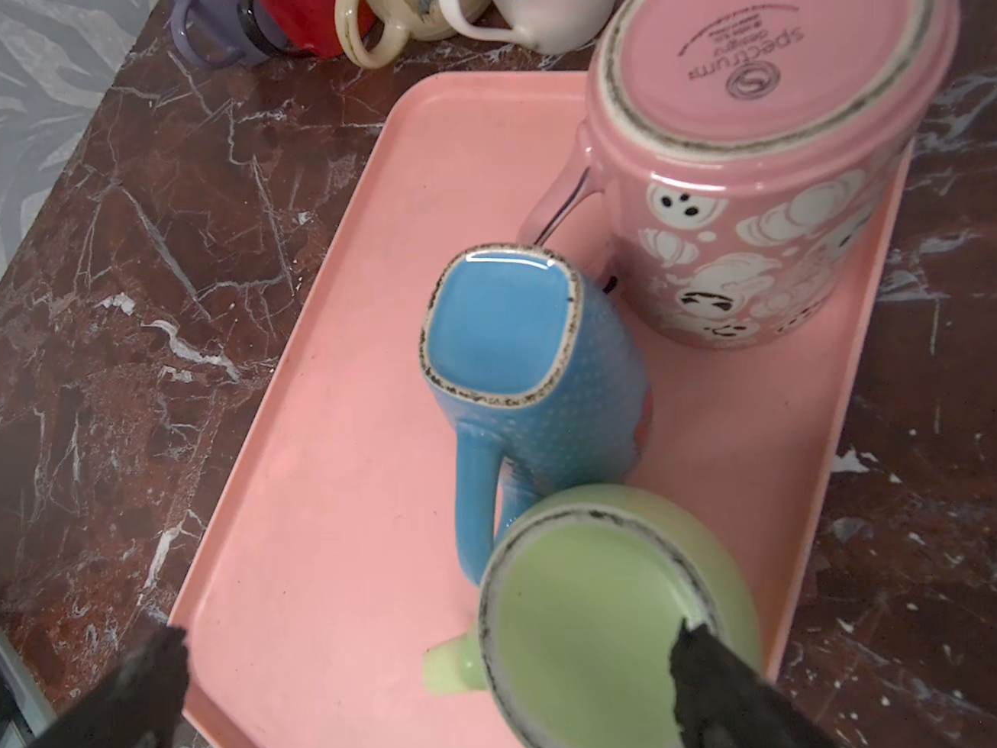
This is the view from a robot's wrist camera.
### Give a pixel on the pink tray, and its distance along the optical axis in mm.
x=345, y=531, 277 millimeters

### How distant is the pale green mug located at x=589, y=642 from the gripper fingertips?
Roughly 50 millimeters

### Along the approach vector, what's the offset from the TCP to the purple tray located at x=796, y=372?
Not in view

